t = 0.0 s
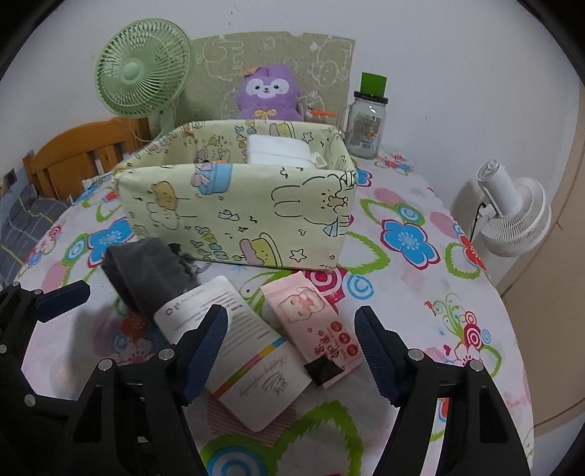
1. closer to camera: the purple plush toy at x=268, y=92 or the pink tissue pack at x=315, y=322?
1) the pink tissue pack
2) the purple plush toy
1) the pink tissue pack
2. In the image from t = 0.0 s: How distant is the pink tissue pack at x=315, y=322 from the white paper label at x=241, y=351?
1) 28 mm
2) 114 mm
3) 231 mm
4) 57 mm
4) 57 mm
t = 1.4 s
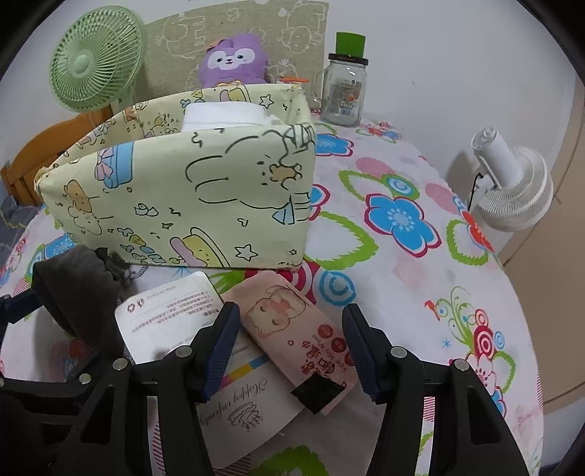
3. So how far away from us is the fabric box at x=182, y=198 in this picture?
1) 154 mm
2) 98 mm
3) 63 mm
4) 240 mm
2) 98 mm
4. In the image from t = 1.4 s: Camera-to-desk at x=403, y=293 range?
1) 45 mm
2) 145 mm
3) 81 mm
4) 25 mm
2) 145 mm
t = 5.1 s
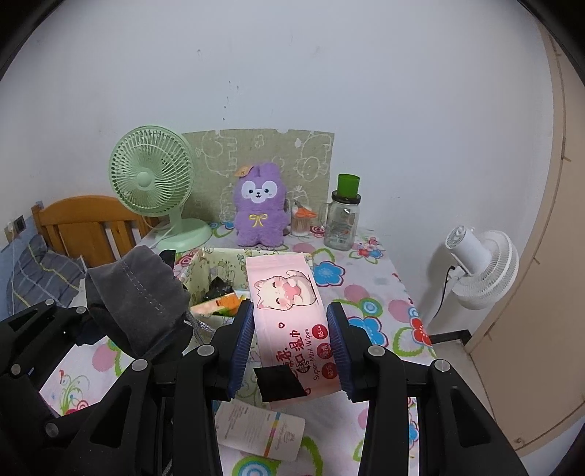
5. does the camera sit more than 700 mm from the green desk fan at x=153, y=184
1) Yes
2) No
2) No
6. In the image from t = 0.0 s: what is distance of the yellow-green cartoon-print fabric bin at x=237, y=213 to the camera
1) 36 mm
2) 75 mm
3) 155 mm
3) 155 mm
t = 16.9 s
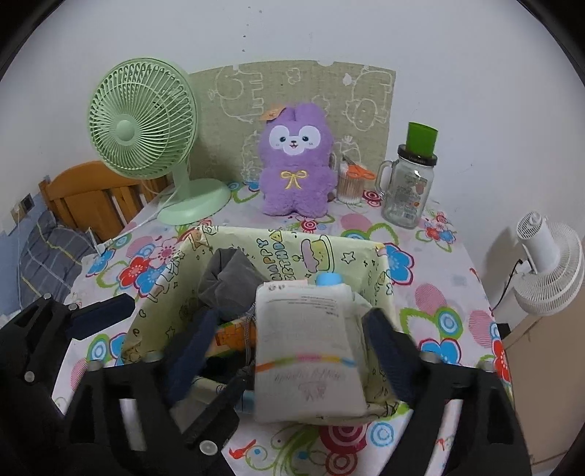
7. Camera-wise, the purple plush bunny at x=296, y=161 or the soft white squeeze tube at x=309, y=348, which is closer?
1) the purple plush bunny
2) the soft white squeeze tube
2) the soft white squeeze tube
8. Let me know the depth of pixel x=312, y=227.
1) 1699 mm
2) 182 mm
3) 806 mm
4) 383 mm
4) 383 mm
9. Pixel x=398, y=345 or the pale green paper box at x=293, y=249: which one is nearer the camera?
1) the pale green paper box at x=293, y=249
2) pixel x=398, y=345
2) pixel x=398, y=345
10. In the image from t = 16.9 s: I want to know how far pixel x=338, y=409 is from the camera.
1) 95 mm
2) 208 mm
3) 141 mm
1) 95 mm
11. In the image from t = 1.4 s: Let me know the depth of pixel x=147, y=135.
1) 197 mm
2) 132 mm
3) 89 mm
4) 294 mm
1) 197 mm
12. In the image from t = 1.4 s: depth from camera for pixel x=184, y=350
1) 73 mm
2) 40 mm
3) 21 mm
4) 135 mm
1) 73 mm
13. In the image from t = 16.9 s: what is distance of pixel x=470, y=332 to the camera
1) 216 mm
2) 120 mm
1) 216 mm
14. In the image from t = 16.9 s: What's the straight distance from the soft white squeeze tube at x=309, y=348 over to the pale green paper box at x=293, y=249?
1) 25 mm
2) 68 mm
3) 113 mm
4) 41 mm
3) 113 mm
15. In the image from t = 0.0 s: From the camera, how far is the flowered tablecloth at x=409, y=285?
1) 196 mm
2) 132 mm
1) 196 mm
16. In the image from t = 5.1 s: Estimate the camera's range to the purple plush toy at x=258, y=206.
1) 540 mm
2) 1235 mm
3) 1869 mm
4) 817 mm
1) 540 mm
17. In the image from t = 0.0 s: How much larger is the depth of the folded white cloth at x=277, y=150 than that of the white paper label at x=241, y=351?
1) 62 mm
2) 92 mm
1) 62 mm
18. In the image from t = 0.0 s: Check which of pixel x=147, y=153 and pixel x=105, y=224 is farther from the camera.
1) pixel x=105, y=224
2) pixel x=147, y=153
1) pixel x=105, y=224
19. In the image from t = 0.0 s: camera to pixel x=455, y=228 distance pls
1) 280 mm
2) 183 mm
1) 280 mm
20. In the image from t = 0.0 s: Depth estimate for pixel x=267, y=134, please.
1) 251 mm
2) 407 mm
1) 251 mm
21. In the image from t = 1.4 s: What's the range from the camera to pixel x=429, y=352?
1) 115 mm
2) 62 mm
1) 115 mm
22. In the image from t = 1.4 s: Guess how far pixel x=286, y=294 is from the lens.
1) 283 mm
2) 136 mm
2) 136 mm
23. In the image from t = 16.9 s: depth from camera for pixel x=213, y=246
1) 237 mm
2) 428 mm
1) 237 mm
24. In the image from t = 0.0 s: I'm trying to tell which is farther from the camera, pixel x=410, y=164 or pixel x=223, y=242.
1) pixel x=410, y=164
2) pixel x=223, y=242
1) pixel x=410, y=164
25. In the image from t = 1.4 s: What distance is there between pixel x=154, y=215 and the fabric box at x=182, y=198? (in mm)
23 mm.
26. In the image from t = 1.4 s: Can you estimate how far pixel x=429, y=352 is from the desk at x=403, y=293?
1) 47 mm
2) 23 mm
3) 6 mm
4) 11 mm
1) 47 mm
